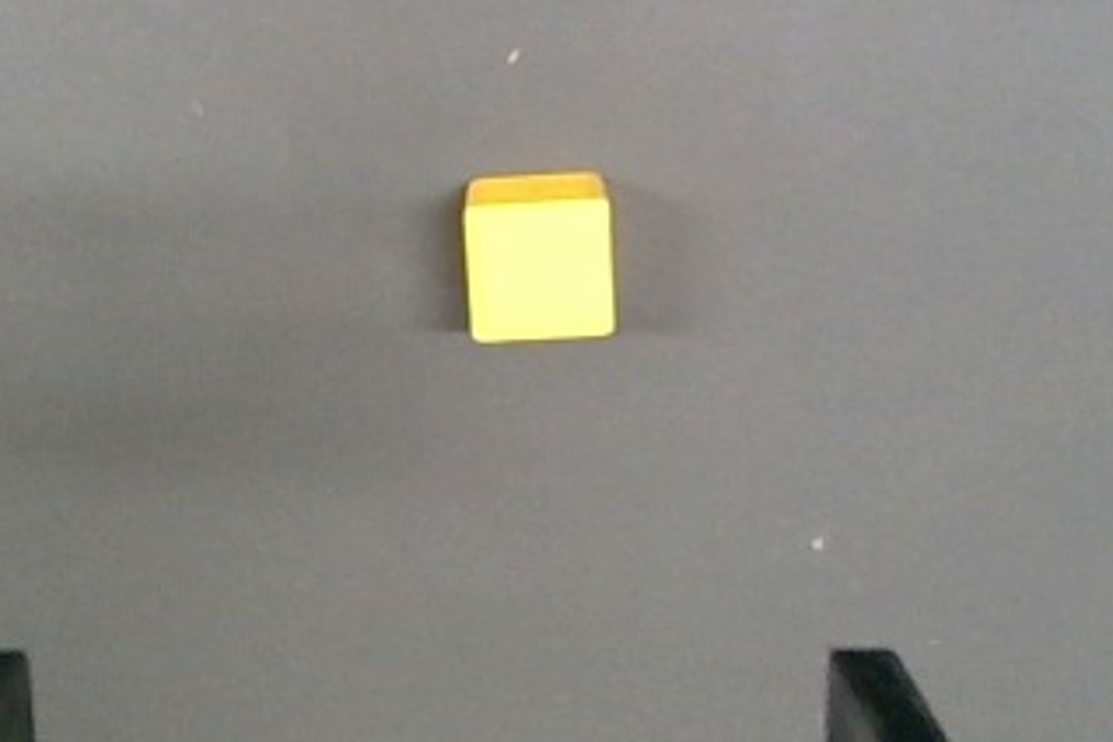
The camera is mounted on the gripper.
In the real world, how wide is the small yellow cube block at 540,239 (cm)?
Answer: 5.0 centimetres
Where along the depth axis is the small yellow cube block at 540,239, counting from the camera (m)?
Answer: 0.477 metres
